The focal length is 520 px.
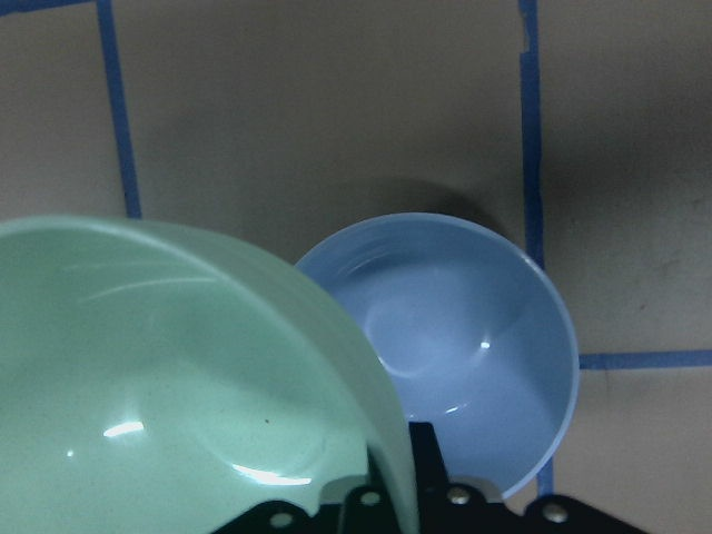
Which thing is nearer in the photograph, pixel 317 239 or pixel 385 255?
pixel 385 255

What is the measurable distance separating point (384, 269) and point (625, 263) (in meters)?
0.135

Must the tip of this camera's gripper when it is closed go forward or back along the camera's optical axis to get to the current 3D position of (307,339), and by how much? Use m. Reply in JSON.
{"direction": "back", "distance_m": 0.019}

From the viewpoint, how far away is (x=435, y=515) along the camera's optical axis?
0.107 metres

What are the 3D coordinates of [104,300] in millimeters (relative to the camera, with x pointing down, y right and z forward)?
(11, -84, 171)

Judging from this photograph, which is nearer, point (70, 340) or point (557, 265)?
point (70, 340)

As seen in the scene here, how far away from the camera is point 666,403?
0.982ft

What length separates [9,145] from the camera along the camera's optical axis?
0.323 m

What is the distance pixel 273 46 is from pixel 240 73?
24 mm

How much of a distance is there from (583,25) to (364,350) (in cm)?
22.0

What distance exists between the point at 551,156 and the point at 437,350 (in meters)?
0.126

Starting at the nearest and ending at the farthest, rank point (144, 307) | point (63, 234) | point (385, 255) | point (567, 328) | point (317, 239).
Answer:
point (63, 234) → point (144, 307) → point (567, 328) → point (385, 255) → point (317, 239)

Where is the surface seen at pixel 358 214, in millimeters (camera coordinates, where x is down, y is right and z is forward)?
(-32, 0, 303)

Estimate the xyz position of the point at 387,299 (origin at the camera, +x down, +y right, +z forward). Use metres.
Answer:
(0.018, 0.017, 0.298)

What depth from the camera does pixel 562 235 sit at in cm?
29.0

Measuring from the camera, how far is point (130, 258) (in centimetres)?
16.5

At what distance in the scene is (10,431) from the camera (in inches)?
6.39

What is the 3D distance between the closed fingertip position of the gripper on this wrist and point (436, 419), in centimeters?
14.3

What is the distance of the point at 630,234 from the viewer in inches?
11.25

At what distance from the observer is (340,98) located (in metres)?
0.293

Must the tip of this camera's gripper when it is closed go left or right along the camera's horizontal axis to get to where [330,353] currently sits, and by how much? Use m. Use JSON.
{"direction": "left", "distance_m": 0.020}

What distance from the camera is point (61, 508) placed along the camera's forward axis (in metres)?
0.170

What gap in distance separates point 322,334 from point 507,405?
0.159 meters

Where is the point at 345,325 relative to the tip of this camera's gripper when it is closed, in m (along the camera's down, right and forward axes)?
(-0.039, -0.017, 0.012)

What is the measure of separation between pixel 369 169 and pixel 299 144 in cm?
4.4

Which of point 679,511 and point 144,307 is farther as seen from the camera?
point 679,511

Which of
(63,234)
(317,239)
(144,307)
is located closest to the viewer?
(63,234)
